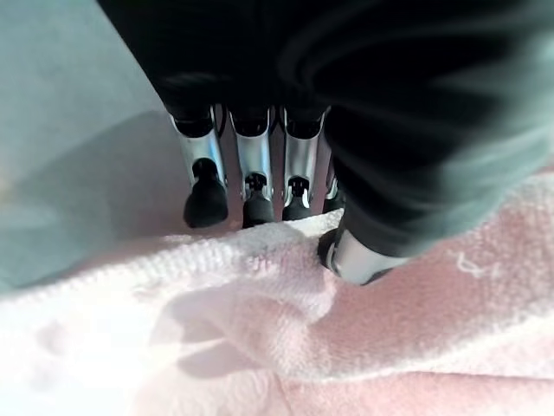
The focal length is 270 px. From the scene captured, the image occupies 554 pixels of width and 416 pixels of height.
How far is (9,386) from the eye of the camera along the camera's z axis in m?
0.148

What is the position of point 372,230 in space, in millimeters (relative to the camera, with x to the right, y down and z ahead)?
(26, 2, 78)

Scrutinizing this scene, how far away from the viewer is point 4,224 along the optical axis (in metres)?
0.179

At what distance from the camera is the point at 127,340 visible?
0.157 m

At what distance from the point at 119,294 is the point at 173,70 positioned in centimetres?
11.9

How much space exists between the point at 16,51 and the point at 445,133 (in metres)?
0.183

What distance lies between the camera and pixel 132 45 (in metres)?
0.074

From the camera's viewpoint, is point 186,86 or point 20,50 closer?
point 186,86

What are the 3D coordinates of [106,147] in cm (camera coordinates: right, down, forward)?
(-10.2, -4.4, 15.8)

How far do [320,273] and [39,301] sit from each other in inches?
5.71

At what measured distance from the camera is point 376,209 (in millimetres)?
69

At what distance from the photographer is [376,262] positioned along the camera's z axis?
3.58 inches

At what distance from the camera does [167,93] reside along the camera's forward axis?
91 millimetres

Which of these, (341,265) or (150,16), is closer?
(150,16)

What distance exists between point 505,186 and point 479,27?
36 millimetres

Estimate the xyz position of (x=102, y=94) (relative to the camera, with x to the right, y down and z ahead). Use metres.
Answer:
(-0.094, -0.067, 0.142)

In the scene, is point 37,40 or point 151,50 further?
point 37,40

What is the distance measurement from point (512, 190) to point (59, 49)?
0.202m

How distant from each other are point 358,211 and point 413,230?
15mm

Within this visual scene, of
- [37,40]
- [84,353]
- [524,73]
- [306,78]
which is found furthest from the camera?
[84,353]

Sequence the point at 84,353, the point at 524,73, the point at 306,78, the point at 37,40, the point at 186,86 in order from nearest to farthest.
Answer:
the point at 524,73
the point at 306,78
the point at 186,86
the point at 37,40
the point at 84,353

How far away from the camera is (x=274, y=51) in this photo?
6.6cm

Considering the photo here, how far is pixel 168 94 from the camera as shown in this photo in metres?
0.091
